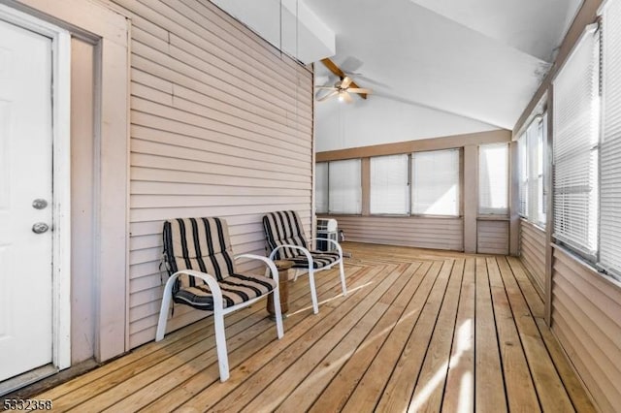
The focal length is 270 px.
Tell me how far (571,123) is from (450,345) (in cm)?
182

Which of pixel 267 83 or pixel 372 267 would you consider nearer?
pixel 267 83

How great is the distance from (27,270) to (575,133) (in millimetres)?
3604

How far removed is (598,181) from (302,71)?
3.39m

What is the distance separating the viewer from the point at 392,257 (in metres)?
5.04

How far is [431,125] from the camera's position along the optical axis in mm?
5793

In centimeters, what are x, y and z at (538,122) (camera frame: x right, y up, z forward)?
(295, 109, 351)

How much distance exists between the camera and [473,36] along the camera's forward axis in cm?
253

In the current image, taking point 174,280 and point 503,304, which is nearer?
point 174,280

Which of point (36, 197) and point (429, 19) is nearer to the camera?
point (36, 197)

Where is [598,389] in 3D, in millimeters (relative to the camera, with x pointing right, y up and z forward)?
(1476, -938, 1387)

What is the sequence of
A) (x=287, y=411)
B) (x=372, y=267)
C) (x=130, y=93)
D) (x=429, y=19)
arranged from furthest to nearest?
(x=372, y=267)
(x=429, y=19)
(x=130, y=93)
(x=287, y=411)

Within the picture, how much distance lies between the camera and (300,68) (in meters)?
3.78

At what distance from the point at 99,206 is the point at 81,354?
0.95 metres

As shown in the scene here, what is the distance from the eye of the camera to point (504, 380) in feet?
5.20

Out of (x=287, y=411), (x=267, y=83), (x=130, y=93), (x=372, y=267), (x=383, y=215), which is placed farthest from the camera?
(x=383, y=215)

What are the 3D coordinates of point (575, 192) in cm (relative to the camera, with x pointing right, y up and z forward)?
(184, 10, 188)

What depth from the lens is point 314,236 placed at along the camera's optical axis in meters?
4.21

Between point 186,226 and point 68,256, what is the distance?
2.36 feet

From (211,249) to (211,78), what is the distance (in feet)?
5.15

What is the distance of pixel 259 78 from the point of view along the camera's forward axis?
3.08 meters

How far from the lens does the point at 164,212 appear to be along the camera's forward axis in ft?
7.04

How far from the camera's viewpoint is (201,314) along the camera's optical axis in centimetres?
245
